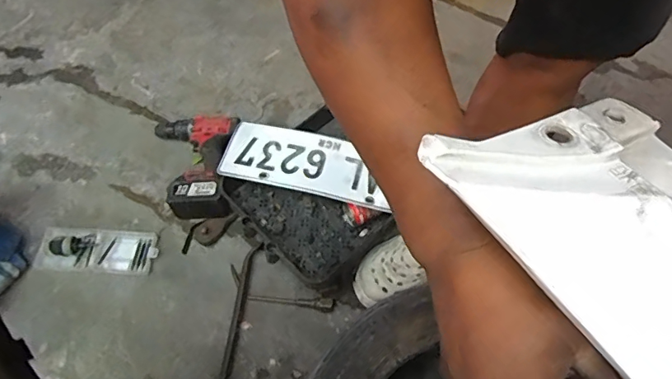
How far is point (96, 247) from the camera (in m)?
0.91
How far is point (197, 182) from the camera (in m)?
0.96
